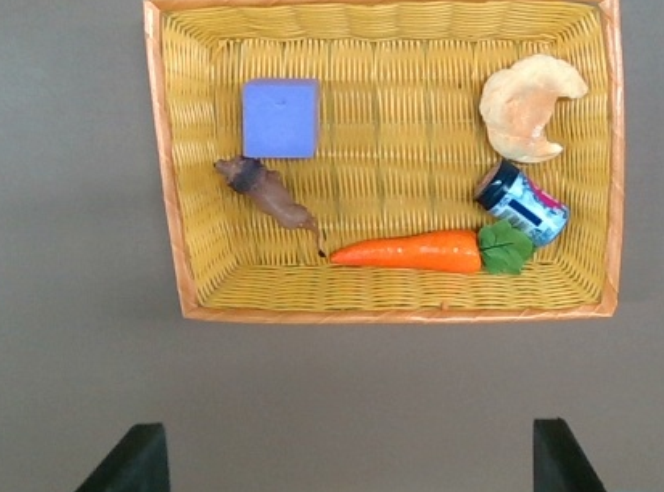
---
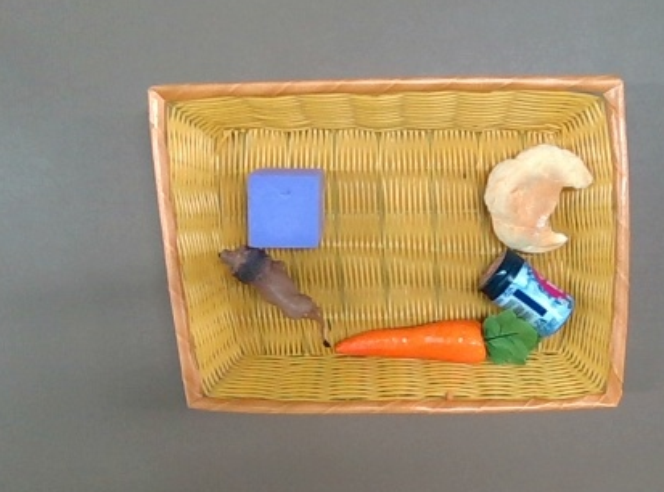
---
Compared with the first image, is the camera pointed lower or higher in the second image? Higher
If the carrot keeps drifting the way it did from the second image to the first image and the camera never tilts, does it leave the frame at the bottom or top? Top
